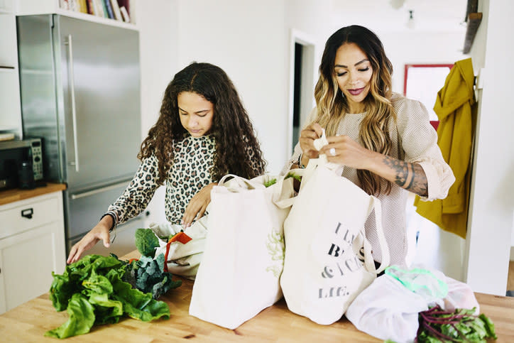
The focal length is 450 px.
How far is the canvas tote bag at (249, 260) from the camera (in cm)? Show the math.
Edge pixels: (261, 175), (232, 329)
Physical size ≈ 36.5 cm
Size in pixels = sqrt((261 - 232)^2 + (329 - 175)^2) = 157 px
Distance from the camera = focal length * physical size / size in pixels = 450 * 36.5 / 157 = 104.6 cm
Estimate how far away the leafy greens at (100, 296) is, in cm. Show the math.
Edge pixels: (46, 334), (169, 309)
Physical size ≈ 30.1 cm
Size in pixels = sqrt((169 - 46)^2 + (334 - 309)^2) = 126 px
Distance from the camera = focal length * physical size / size in pixels = 450 * 30.1 / 126 = 107.5 cm
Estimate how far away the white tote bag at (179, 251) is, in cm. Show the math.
Edge pixels: (193, 222), (193, 279)
Physical size ≈ 15.9 cm
Size in pixels = 279 - 222 = 57 px
Distance from the camera = focal length * physical size / size in pixels = 450 * 15.9 / 57 = 125.5 cm
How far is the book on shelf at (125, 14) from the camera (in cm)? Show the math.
Edge pixels: (122, 6), (128, 22)
Physical size ≈ 12.8 cm
Size in pixels = sqrt((128 - 122)^2 + (22 - 6)^2) = 17 px
Distance from the camera = focal length * physical size / size in pixels = 450 * 12.8 / 17 = 338.8 cm
